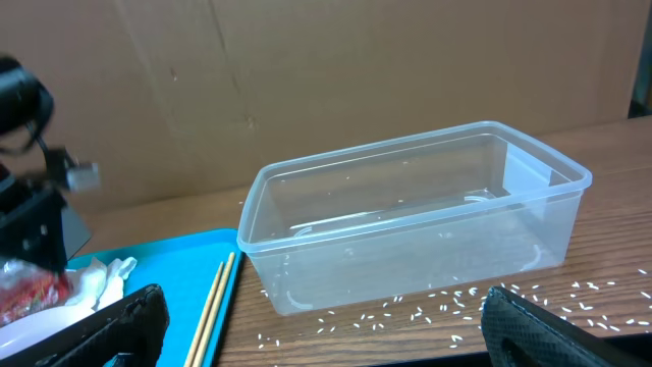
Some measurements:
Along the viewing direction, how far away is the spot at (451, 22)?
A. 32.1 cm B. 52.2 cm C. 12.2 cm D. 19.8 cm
B
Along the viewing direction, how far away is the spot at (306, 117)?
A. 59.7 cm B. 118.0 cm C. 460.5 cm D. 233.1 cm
A
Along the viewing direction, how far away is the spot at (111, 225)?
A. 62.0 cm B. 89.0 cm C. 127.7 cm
A
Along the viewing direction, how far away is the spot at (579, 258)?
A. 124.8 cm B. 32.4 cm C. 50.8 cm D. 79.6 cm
B
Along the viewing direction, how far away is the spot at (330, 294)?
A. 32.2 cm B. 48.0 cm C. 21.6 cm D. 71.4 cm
A
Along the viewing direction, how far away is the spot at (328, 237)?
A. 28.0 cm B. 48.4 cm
A
